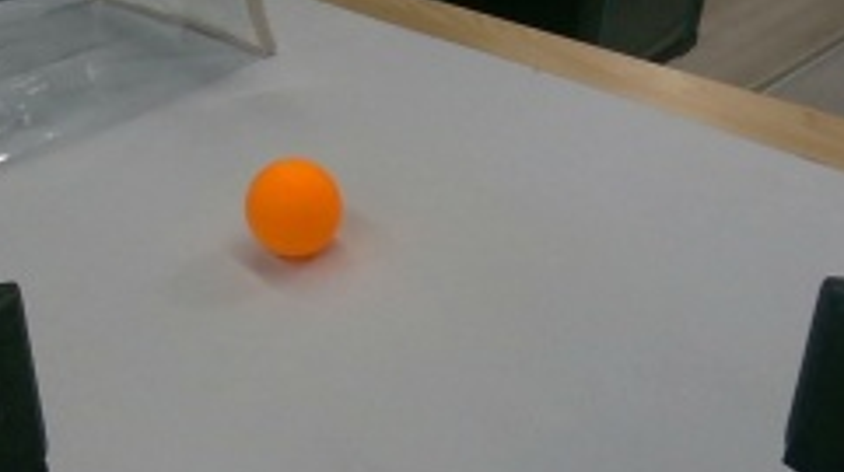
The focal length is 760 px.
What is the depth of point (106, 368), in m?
0.277
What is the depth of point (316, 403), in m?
0.258
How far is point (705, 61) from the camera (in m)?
2.147
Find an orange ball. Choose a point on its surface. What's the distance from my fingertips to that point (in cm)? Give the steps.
Where the fingertips would meet: at (419, 365), depth: about 11.2 cm
Orange ball: at (295, 208), depth: about 30.1 cm
Forward = object depth - fingertip depth = 30.1 - 11.2 = 18.9 cm
Right of the fingertips: about -3.4 cm
Down from the fingertips: about -5.1 cm
Distance = sqrt(forward^2 + right^2 + down^2) = sqrt(18.9^2 + (-3.4)^2 + (-5.1)^2) = 19.9 cm
